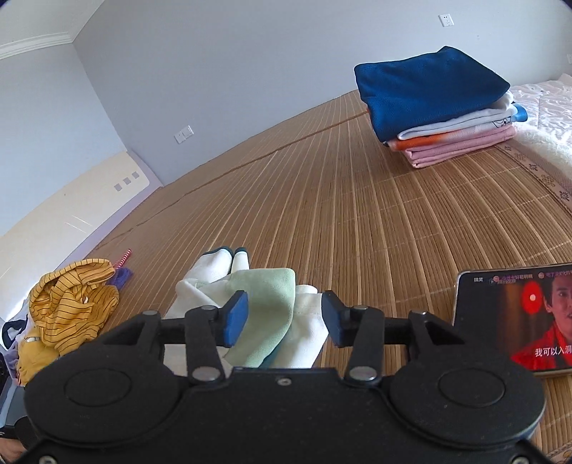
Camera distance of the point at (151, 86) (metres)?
1.707 metres

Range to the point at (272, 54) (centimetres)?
145.0 centimetres

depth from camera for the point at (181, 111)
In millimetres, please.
1803 millimetres

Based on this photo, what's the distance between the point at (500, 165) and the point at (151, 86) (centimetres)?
226.9 centimetres

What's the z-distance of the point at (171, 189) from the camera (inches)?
65.5 inches

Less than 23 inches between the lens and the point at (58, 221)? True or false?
False

